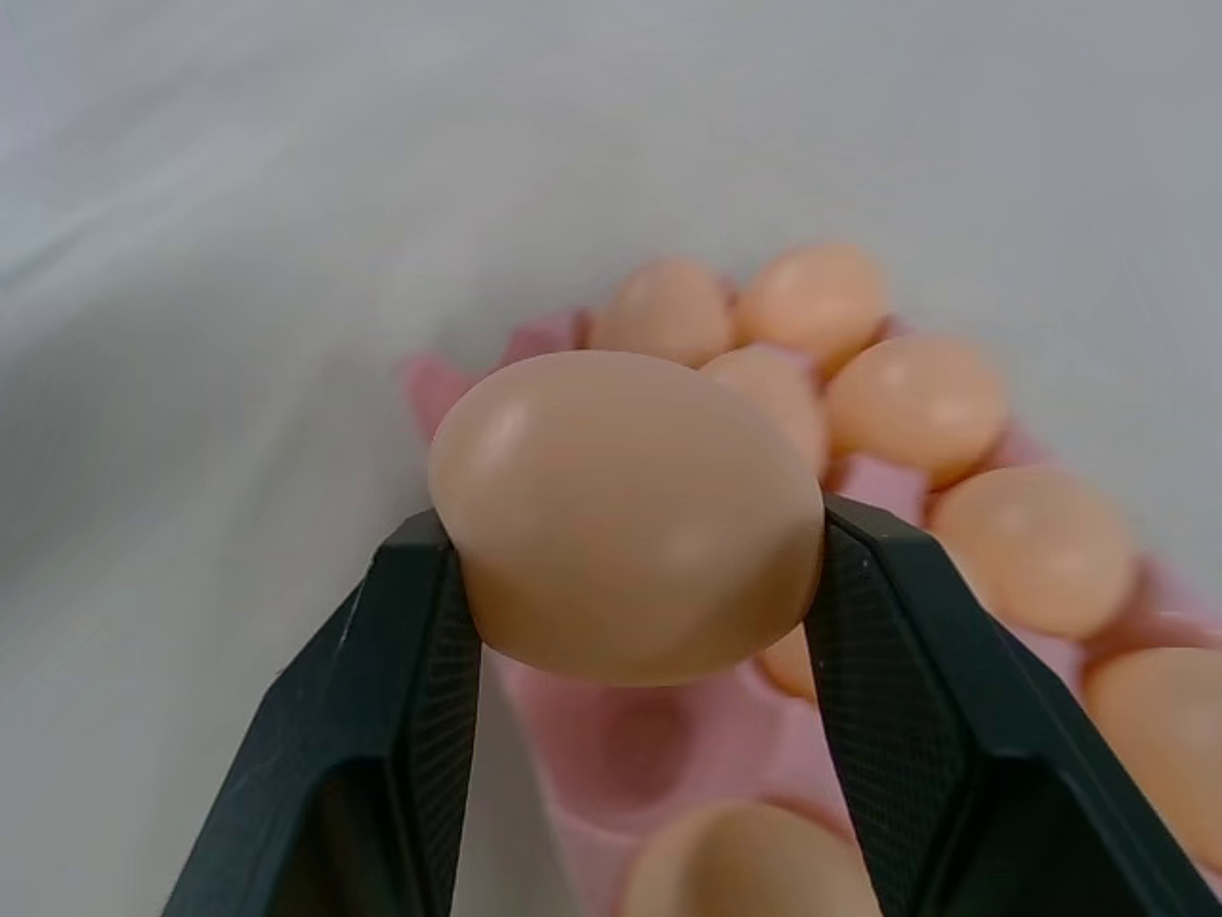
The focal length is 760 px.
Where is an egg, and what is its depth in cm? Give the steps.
Location: (631, 514)
Endpoints: (442, 518), (821, 518)
Apparent span = 821 - 442 = 379 px
Real span ~ 4.4 cm
Depth = focal length * real span / apparent span = 760 * 4.4 / 379 = 8.8 cm
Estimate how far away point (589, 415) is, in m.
0.087
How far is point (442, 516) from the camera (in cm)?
8.6
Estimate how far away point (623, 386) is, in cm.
9.2
